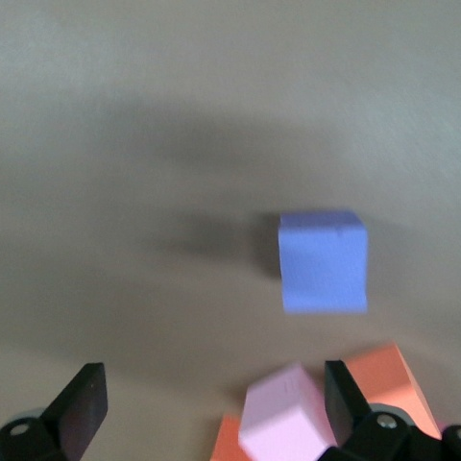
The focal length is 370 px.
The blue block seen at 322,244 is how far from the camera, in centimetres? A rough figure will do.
25 centimetres
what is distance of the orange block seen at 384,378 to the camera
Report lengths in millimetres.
291 millimetres
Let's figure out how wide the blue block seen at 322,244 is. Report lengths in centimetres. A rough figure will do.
6 centimetres
